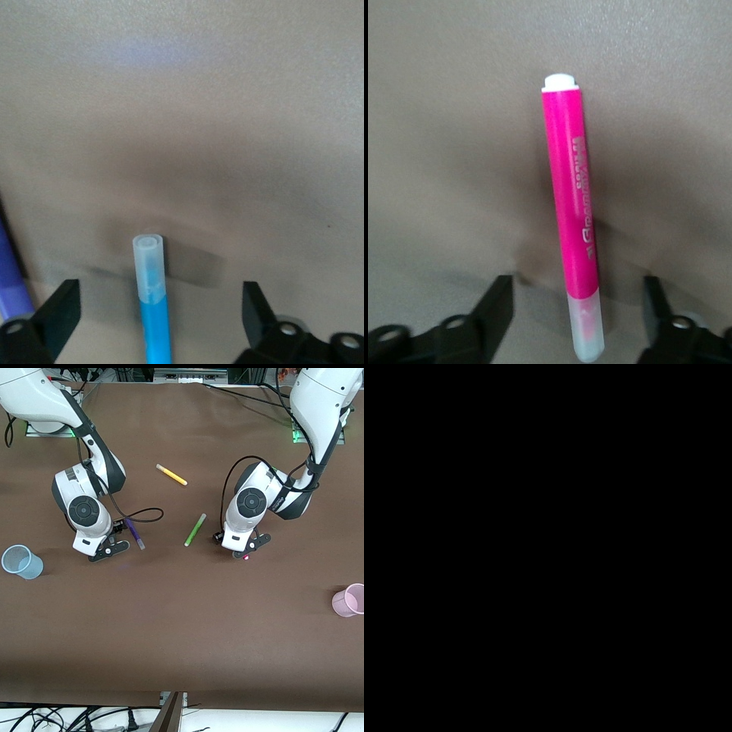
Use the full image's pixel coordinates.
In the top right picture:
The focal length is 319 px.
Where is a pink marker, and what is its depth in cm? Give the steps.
Location: (572, 218)
Endpoints: (557, 220), (592, 216)
Span in the image = √((592 − 557)² + (220 − 216)²) = 35 px
Actual span ≈ 1.4 cm
Distance = focal length × actual span ÷ span in the image = 319 × 1.4 ÷ 35 = 12.8 cm
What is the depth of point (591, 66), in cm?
12.4
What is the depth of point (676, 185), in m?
0.13
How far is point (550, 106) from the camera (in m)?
0.12
